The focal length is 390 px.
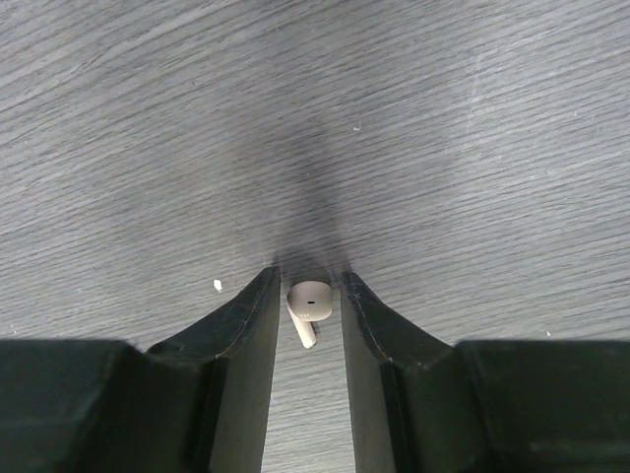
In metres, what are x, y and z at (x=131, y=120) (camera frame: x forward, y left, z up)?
(0.135, 0.065, 0.041)

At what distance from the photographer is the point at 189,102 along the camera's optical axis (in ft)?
0.431

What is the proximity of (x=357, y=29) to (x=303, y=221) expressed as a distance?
0.066 metres

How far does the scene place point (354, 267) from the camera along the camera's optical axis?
14.9cm

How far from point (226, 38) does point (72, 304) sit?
12.8 centimetres

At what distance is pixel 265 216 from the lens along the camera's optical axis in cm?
14.4

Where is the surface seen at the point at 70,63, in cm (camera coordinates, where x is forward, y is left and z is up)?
(13.0, 8.4, 5.9)

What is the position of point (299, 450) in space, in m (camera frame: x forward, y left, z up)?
(0.188, 0.008, -0.105)

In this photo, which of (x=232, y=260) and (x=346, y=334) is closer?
(x=346, y=334)

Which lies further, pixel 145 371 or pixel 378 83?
pixel 378 83

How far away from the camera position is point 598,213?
0.439 feet

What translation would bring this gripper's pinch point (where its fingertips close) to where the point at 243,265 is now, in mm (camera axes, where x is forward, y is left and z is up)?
(3, 26, 6)

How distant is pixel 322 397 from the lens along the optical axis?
0.174 metres

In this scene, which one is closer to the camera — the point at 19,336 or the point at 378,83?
the point at 378,83

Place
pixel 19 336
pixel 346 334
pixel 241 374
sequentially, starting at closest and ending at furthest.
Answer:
pixel 241 374, pixel 346 334, pixel 19 336

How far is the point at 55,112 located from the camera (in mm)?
136

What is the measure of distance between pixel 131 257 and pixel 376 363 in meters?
0.126

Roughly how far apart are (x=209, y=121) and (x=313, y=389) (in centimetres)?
12.1

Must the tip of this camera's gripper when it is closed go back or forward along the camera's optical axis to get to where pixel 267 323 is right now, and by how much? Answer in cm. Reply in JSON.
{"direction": "back", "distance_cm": 3.9}

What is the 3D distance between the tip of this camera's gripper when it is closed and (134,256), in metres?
0.072

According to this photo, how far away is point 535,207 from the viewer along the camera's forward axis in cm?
13.5

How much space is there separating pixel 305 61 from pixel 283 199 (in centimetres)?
4.7

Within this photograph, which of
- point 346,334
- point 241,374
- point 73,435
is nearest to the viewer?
point 73,435

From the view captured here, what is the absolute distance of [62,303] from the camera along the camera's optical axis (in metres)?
0.166

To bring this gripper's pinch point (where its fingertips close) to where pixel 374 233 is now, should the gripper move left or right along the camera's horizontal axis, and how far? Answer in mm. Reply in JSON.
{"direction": "right", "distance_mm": 24}

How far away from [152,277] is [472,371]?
14.9cm

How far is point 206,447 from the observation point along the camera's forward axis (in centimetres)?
6.2
